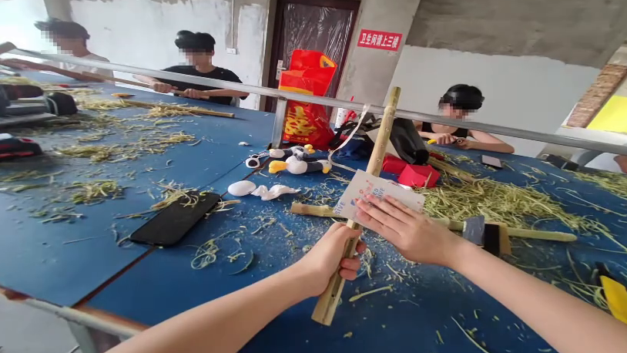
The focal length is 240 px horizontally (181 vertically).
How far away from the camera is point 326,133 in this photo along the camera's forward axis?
85.1cm

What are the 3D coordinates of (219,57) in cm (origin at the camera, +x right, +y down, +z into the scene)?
(-117.5, -194.9, 276.8)

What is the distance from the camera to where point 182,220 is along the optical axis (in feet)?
1.565

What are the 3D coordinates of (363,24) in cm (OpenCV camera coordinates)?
(47.9, -190.6, 198.3)

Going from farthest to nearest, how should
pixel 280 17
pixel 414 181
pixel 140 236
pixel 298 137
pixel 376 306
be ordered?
pixel 280 17
pixel 298 137
pixel 414 181
pixel 140 236
pixel 376 306

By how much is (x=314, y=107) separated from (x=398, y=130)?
0.931 feet

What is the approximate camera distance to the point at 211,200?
0.534 metres

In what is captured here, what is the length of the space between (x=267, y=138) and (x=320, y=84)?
34.4 cm

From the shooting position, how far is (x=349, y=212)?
0.414 metres

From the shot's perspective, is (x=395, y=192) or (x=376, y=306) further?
(x=395, y=192)

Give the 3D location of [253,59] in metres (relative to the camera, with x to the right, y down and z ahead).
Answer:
(-0.727, -1.844, 2.660)

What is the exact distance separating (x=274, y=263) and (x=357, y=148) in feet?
1.882

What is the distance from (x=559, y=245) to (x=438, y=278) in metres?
0.381

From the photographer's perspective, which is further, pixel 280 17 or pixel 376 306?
pixel 280 17

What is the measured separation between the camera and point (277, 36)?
2491 mm

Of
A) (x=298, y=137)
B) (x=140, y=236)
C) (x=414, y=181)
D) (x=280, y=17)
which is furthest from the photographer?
(x=280, y=17)

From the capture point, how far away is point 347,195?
428 millimetres

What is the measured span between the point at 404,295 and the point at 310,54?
32.22 inches

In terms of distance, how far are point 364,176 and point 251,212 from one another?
0.252 metres

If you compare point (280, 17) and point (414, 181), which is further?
point (280, 17)

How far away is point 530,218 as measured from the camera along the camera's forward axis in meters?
0.659

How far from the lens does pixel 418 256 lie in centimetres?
38.0

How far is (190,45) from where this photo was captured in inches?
51.26
